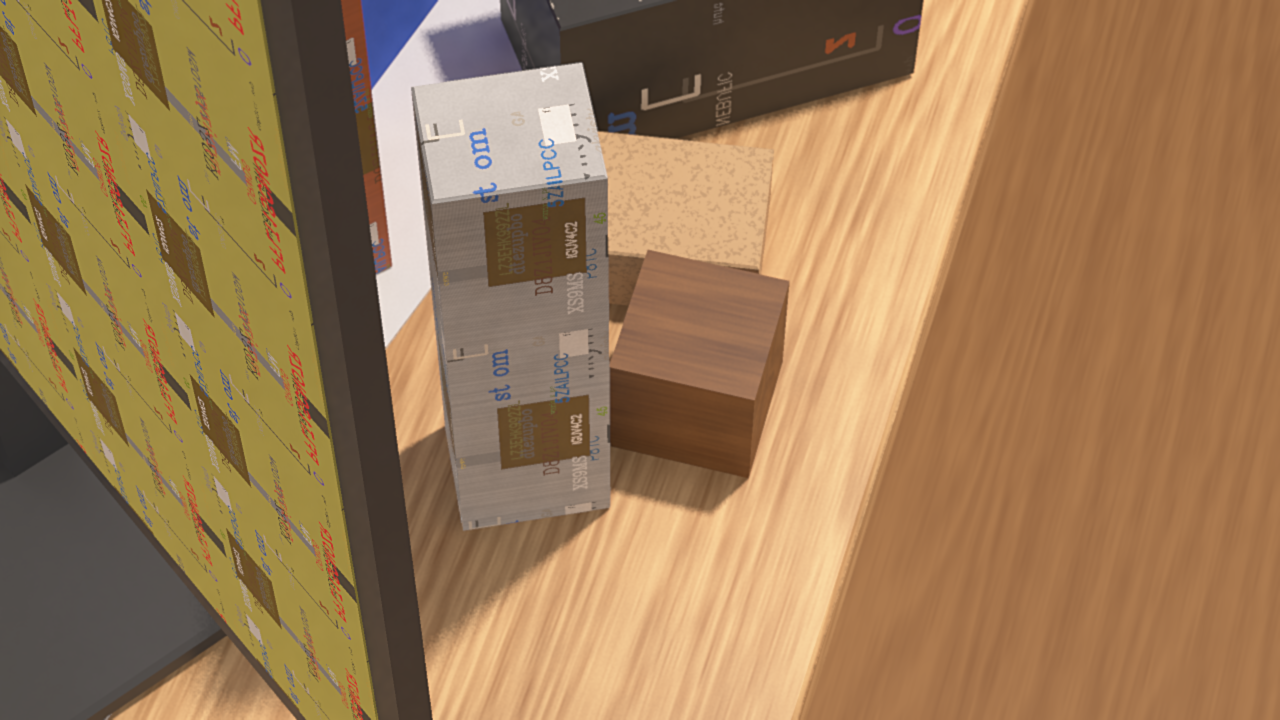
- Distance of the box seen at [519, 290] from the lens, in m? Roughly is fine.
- 0.76 m
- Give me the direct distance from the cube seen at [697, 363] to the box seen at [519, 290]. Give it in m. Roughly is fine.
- 0.10 m
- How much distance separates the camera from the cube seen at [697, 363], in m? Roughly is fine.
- 0.85 m
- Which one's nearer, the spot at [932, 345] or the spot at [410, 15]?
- the spot at [410, 15]
